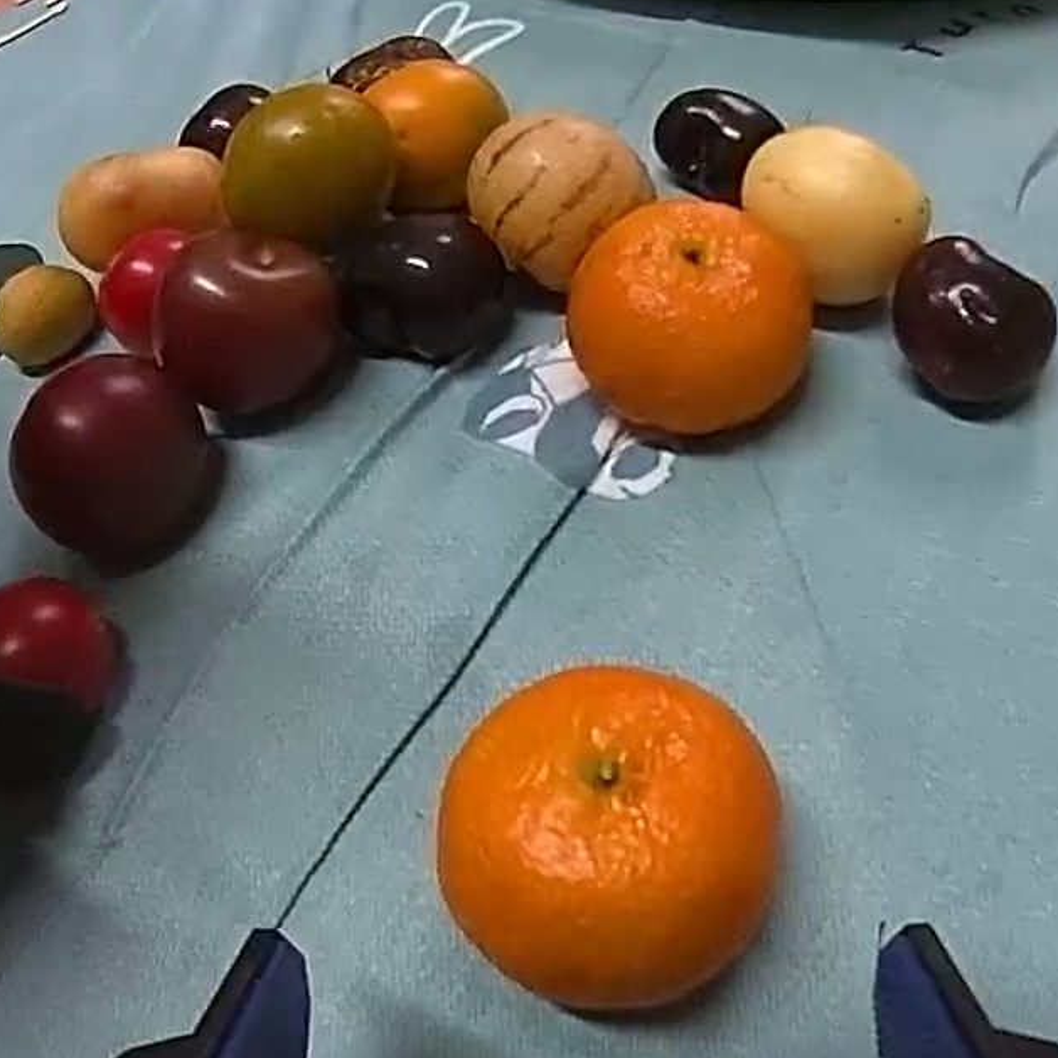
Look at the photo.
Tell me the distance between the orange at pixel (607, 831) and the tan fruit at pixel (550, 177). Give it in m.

0.133 m

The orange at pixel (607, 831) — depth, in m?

0.121 m

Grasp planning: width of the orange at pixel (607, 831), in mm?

43 mm

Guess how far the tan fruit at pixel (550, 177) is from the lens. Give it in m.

0.186 m

